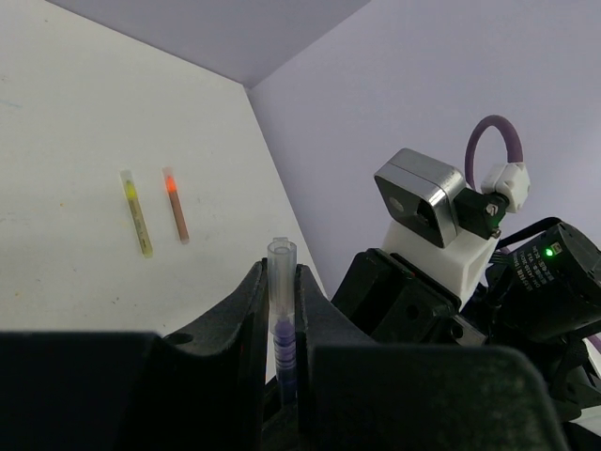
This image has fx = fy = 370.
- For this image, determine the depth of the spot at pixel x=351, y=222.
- 32.5 inches
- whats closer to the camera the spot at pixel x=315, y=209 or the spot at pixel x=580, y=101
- the spot at pixel x=580, y=101
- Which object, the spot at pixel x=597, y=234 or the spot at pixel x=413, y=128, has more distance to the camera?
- the spot at pixel x=413, y=128
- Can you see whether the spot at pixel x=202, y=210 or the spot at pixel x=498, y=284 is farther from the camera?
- the spot at pixel x=202, y=210
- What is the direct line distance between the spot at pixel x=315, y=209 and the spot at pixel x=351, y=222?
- 3.6 inches
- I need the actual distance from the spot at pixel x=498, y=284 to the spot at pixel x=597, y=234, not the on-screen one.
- 21.9 inches
